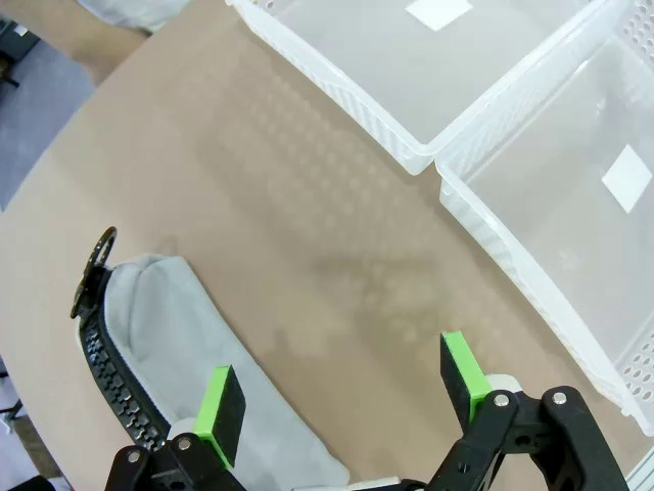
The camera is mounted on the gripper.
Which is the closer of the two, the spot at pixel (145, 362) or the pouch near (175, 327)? the spot at pixel (145, 362)
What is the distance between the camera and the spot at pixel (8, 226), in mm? 304mm
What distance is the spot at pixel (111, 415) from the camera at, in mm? 259mm
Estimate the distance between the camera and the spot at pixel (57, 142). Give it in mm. 302mm
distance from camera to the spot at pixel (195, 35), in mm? 289mm
